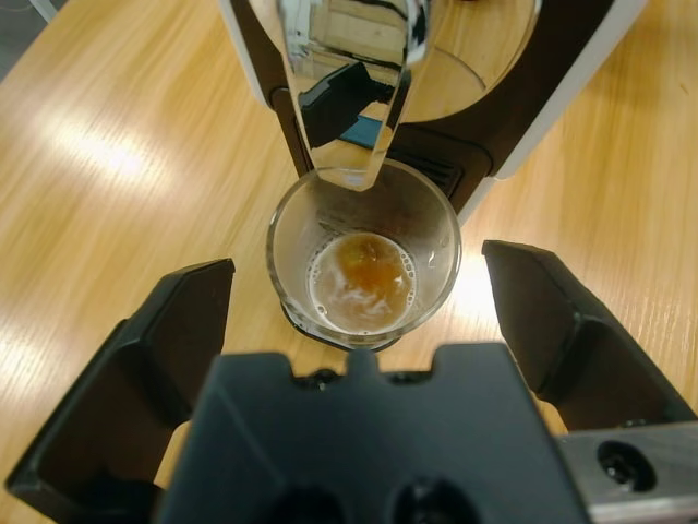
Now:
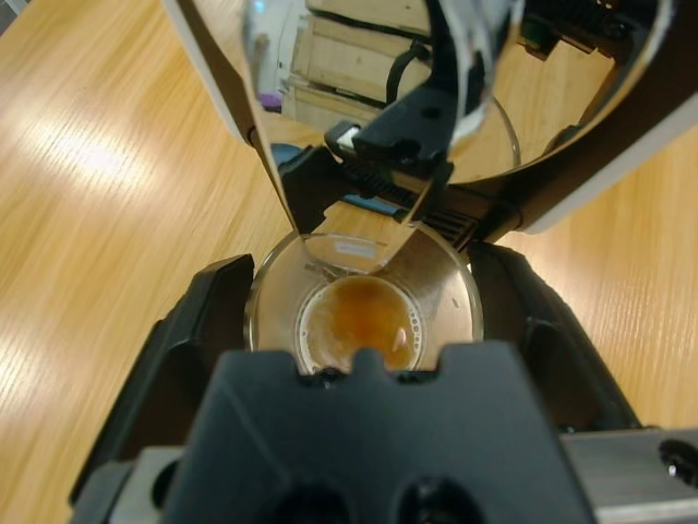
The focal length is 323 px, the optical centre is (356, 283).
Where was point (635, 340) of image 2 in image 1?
[622, 305]
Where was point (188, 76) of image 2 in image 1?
[208, 71]
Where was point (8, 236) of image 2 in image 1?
[48, 212]
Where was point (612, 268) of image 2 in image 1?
[600, 239]
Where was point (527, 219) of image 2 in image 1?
[496, 163]
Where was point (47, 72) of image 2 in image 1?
[81, 68]
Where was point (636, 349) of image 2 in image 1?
[623, 314]
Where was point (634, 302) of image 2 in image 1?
[621, 271]
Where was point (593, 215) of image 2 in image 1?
[583, 191]
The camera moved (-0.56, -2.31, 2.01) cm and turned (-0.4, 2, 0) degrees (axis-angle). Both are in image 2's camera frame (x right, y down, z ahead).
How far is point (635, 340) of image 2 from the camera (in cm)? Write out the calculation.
In image 1: (622, 305)
Lens distortion: small
Corrected for the turn = (622, 305) rotated by (0.4, -2, 0) degrees = (603, 302)
Parallax in y = 302 - 340 = -38 px
Pixels from centre = 302 - 283 = 19 px
Depth = (focal length × move down - pixels from centre × move ahead) / parallax = (323 × (-2.31) - 19 × 2.01) / (-38) = (-746.13 - 38.19) / (-38) = -784.32 / (-38) = 20.6 cm
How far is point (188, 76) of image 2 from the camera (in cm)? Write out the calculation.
In image 1: (208, 71)
Lens distortion: small
Corrected for the turn = (208, 71) rotated by (0.4, -2, 0) degrees = (193, 64)
Parallax in y = 64 - 76 = -12 px
Pixels from centre = 64 - 283 = -219 px
Depth = (focal length × move down - pixels from centre × move ahead) / parallax = (323 × (-2.31) - (-219) × 2.01) / (-12) = (-746.13 - (-440.19)) / (-12) = -305.94 / (-12) = 25.5 cm
